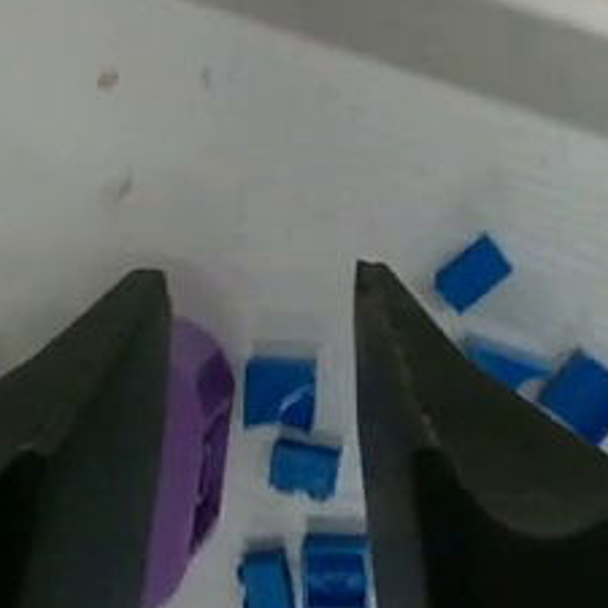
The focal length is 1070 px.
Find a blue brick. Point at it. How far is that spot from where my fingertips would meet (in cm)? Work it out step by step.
Where the fingertips would meet: at (259, 289), depth ≈ 14.9 cm
Blue brick: at (482, 266), depth ≈ 23.8 cm
Ahead = object depth - fingertip depth = 23.8 - 14.9 = 8.9 cm
Right of the fingertips ≈ 4.6 cm
Down from the fingertips ≈ 0.6 cm
Straight-line distance = √(ahead² + right² + down²) = √(8.9² + 4.6² + 0.6²) = 10.0 cm
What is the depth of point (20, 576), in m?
0.07
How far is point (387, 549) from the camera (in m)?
0.10
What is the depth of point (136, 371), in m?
0.12
